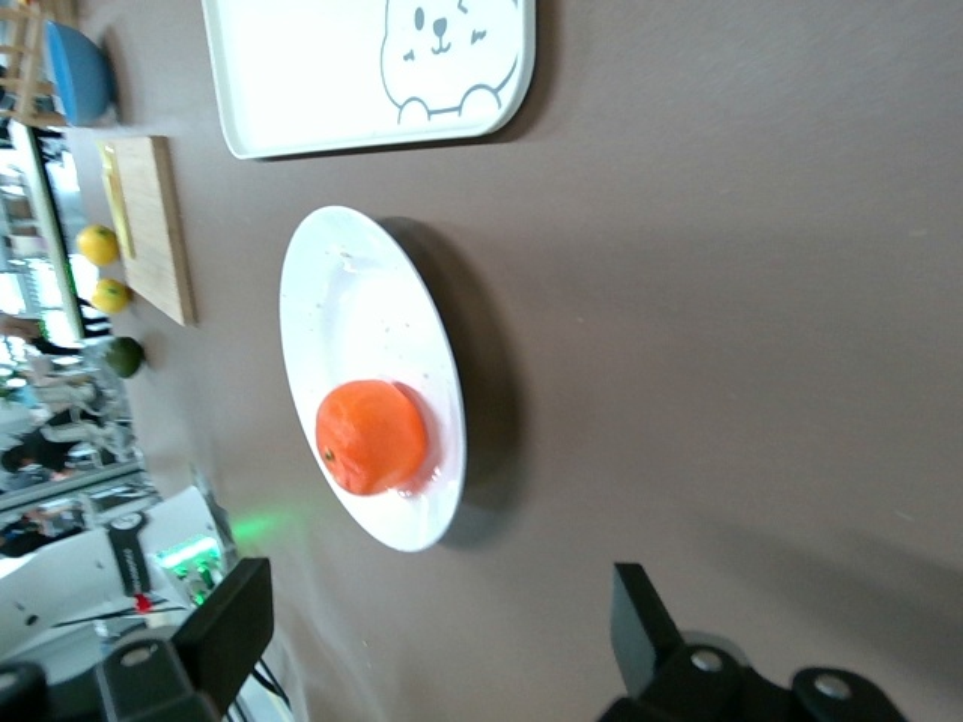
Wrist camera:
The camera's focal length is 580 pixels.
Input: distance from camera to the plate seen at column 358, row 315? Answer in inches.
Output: Around 16.3 inches
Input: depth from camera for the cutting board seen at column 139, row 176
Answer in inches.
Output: Around 30.4 inches
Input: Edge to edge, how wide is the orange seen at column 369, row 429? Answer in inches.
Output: Around 2.7 inches
